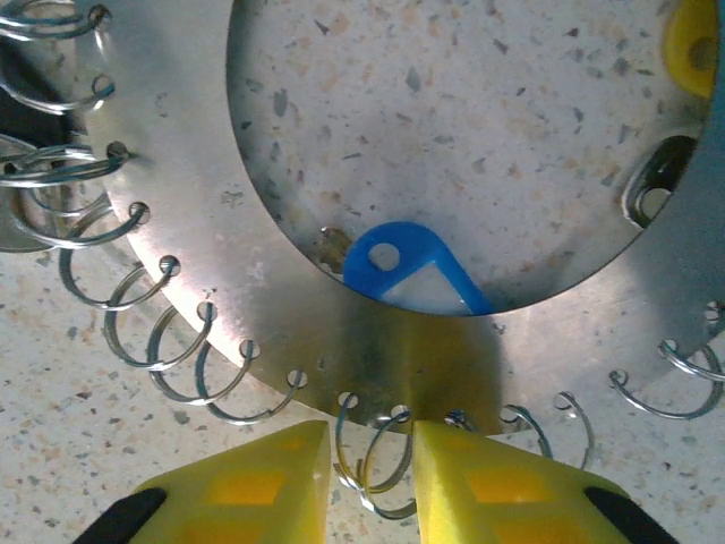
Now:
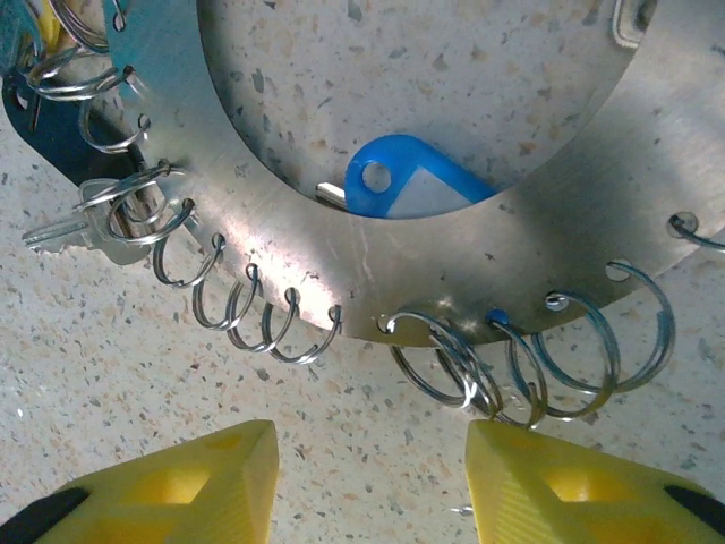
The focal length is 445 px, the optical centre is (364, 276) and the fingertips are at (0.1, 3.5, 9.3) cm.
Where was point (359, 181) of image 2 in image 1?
[366, 254]
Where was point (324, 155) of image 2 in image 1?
[334, 209]
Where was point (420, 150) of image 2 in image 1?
[438, 247]
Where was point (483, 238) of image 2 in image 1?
[470, 347]
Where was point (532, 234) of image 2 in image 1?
[512, 355]
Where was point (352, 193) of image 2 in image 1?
[354, 263]
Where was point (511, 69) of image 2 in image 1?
[536, 196]
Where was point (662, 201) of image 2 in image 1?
[611, 357]
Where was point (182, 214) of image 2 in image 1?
[129, 224]
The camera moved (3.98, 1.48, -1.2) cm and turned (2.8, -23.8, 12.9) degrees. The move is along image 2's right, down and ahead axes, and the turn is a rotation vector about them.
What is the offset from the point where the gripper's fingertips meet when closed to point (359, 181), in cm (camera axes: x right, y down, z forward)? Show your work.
In image 1: (366, 254)
Lens distortion: small
Without the rotation = (366, 254) rotated by (-2.8, 23.8, -12.9) degrees = (558, 253)
Parallax in x = 558 − 359 = 199 px
Pixels from centre = 558 − 364 = 194 px
Depth = (focal length × move right − pixels from centre × move ahead) / parallax = (445 × 3.98 − 194 × (-1.2)) / 199 = (1771.1 − (-232.8)) / 199 = 2003.9 / 199 = 10.1 cm
Right of the camera = (x − centre x) × depth / focal length = (359 − 364) × 10.1 / 445 = -0.1 cm
Down from the camera = (y − centre y) × depth / focal length = (181 − 276) × 10.1 / 445 = -2.2 cm
From the fingertips = (right, down, depth) − fingertips = (-0.1, -2.2, 10.1) − (0.1, 3.5, 9.3) = (-0.2, -5.7, 0.8) cm
Between the fingers? no
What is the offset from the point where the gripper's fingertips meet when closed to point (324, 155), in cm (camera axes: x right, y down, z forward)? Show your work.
In image 1: (334, 209)
Lens distortion: small
Without the rotation = (334, 209) rotated by (-2.8, 23.8, -12.9) degrees = (510, 215)
Parallax in x = 510 − 324 = 186 px
Pixels from centre = 510 − 364 = 146 px
Depth = (focal length × move right − pixels from centre × move ahead) / parallax = (445 × 3.98 − 146 × (-1.2)) / 186 = (1771.1 − (-175.2)) / 186 = 1946.3 / 186 = 10.5 cm
Right of the camera = (x − centre x) × depth / focal length = (324 − 364) × 10.5 / 445 = -0.9 cm
Down from the camera = (y − centre y) × depth / focal length = (155 − 276) × 10.5 / 445 = -2.9 cm
From the fingertips = (right, down, depth) − fingertips = (-0.9, -2.9, 10.5) − (0.1, 3.5, 9.3) = (-1.0, -6.4, 1.2) cm
Between the fingers? no
